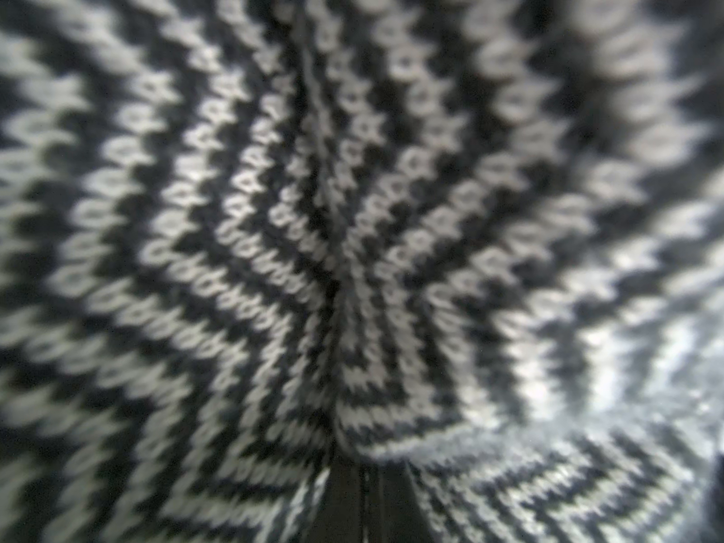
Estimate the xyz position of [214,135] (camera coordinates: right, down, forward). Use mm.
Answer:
(-29, -25, 59)

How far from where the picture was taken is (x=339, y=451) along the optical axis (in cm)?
7.9

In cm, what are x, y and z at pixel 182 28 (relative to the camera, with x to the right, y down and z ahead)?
(-3.2, -4.0, 5.2)

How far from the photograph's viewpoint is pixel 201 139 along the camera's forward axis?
57 millimetres

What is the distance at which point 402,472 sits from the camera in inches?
2.82

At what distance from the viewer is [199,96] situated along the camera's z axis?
0.056 metres

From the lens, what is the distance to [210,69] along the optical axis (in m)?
0.056

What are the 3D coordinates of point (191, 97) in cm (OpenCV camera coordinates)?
(-3.2, -3.0, 5.5)

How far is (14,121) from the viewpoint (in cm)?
4.6

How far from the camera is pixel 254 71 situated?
0.201ft

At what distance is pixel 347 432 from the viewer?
0.278 feet

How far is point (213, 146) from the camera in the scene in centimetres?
5.9
